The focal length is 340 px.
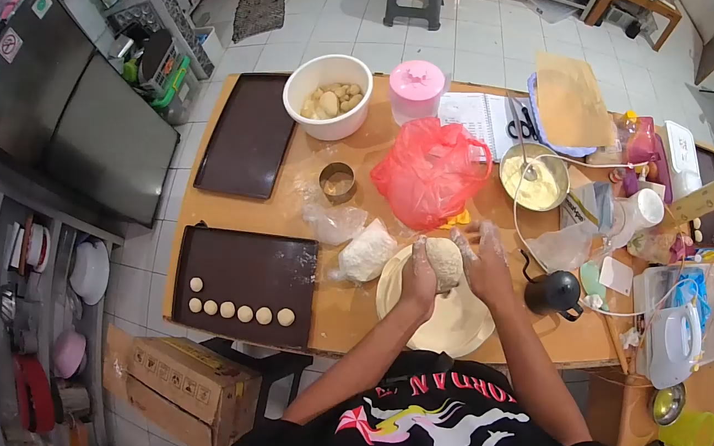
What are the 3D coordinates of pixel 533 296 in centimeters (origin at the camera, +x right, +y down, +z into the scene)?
(37.5, 16.0, 65.0)

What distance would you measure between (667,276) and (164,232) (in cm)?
213.0

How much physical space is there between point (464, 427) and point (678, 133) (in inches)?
40.13

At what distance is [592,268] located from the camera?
0.65 meters

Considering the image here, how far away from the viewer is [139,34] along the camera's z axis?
4.630 ft

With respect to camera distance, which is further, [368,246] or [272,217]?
[272,217]

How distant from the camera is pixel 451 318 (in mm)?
667

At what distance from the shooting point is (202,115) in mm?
1814

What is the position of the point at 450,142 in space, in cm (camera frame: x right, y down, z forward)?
(20.9, -18.6, 74.0)

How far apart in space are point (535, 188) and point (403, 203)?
309 mm

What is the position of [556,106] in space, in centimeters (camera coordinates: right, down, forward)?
(49.3, -30.9, 72.0)

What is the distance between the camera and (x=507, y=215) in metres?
0.72

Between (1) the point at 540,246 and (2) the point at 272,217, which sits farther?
(2) the point at 272,217

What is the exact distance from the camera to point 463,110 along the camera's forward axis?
81.0cm

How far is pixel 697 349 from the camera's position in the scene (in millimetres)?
392

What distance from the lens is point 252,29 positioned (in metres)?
2.01

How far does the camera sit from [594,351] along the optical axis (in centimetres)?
60.6

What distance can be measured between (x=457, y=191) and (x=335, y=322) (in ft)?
1.26

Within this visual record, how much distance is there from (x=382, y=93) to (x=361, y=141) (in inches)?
5.68

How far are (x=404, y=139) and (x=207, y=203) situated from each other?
522 mm
